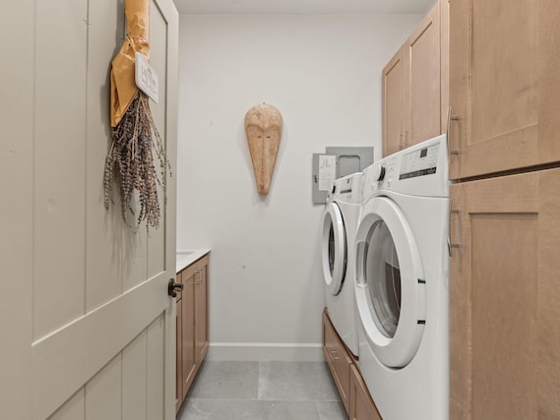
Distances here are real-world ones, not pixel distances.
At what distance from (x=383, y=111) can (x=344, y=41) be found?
615 mm

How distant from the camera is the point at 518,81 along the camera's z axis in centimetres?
65

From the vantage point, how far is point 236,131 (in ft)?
8.48

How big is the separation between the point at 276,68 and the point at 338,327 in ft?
6.29

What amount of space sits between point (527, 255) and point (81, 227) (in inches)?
33.0

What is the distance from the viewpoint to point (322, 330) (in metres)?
2.53

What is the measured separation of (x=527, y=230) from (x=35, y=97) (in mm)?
863

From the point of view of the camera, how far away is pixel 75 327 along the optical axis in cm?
61

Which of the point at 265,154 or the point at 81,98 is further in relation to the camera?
the point at 265,154

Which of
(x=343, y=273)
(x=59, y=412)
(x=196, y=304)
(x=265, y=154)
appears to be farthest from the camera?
(x=265, y=154)

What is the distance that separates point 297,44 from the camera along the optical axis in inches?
102

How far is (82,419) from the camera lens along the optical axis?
0.64 m

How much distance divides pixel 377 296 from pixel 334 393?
105cm

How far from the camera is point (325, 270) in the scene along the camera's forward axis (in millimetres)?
2278

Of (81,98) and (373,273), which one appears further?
(373,273)

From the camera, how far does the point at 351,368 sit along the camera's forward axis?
1.57 metres

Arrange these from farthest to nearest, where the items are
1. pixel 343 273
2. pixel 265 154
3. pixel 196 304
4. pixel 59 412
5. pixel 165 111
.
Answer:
pixel 265 154
pixel 196 304
pixel 343 273
pixel 165 111
pixel 59 412

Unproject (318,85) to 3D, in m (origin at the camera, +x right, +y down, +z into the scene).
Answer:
(0.29, -0.96, 2.60)

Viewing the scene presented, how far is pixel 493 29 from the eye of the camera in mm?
721

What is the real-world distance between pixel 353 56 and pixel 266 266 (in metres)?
1.75

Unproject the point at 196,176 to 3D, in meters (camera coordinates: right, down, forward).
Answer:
(-0.65, -0.26, 2.58)

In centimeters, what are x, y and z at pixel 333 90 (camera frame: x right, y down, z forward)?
(41, -93, 260)

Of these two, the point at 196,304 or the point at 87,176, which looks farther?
the point at 196,304
